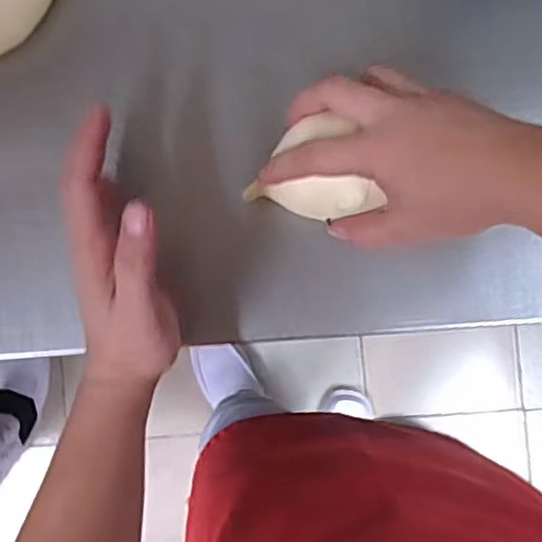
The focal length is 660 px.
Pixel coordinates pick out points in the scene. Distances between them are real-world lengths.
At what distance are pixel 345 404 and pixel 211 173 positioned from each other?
88.9 centimetres

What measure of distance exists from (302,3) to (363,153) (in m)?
0.171

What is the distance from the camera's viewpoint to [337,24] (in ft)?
1.685

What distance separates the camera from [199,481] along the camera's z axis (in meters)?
0.685

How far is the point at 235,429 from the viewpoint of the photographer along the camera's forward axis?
28.74 inches

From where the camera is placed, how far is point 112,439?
0.387 m

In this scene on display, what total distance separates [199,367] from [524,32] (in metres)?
0.914

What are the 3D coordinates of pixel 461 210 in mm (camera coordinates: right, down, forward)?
(108, -35, 395)

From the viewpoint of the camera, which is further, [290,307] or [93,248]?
[290,307]

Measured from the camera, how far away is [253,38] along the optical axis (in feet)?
1.676

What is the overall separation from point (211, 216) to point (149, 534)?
2.988 feet

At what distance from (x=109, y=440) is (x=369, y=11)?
1.193 feet

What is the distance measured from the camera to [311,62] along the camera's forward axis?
51.2 cm

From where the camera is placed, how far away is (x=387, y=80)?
436 mm

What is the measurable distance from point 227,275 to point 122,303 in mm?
139

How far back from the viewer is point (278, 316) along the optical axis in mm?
502

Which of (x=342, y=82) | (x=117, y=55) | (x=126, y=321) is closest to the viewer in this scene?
(x=126, y=321)

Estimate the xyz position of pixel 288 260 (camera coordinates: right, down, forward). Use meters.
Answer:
(0.012, -0.008, 0.506)

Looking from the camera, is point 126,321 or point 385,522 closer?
point 126,321

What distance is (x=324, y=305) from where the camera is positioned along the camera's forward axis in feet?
1.662

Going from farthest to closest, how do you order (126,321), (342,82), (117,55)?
(117,55) > (342,82) > (126,321)

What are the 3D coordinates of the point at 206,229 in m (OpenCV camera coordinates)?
(-0.048, -0.031, 0.493)
